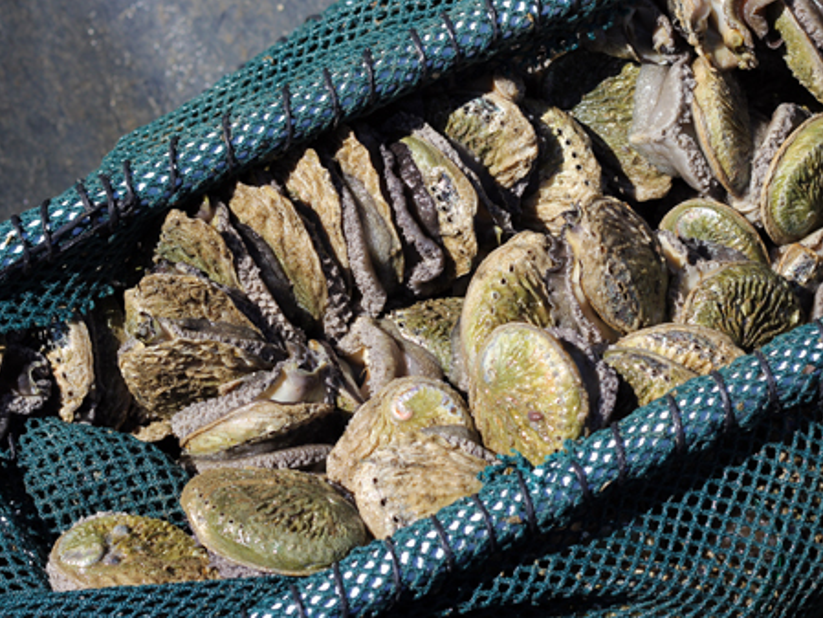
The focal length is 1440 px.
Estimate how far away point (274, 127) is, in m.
0.917
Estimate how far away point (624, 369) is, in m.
0.890
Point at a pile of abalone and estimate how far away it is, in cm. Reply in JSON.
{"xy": [519, 255], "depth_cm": 96.5}
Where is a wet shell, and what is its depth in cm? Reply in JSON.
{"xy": [272, 519], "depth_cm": 83.6}
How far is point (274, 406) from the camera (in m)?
0.904
